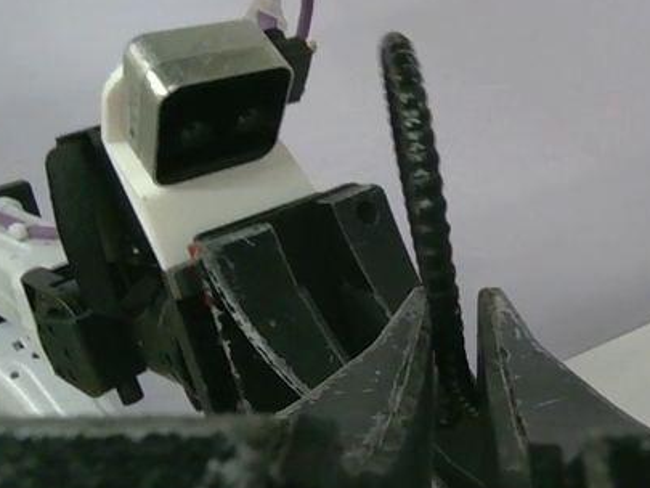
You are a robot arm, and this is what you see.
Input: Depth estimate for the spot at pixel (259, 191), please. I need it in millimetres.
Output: 229 mm
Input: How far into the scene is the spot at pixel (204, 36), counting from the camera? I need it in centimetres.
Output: 20.1 cm
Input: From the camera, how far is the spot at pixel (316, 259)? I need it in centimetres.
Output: 22.1 cm
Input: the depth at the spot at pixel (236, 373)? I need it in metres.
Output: 0.208 m
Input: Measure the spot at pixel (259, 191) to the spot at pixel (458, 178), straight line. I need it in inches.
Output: 24.1 in
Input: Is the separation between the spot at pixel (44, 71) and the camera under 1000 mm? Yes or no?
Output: Yes
